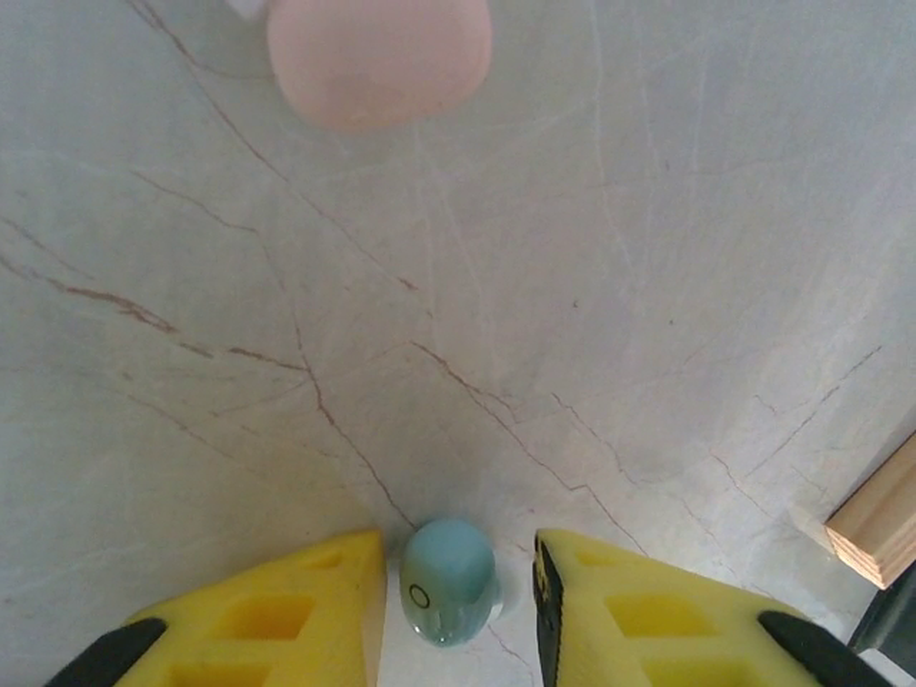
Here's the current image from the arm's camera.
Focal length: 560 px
Prompt: The teal earbud width? Tell me briefly.
Response: The teal earbud: about 15 millimeters.

Prompt: Where along the depth axis is the pink case, counting from the camera? Tell me briefly.
Response: Close to 58 millimeters.

Prompt: depth check: the wooden block vs the teal earbud, which is farther
Answer in a sentence.
Response: The wooden block is farther.

Prompt: How far is the pink case at (379,59) from the teal earbud at (447,580)? Answer in a sentence.
Response: It's about 71 millimeters.

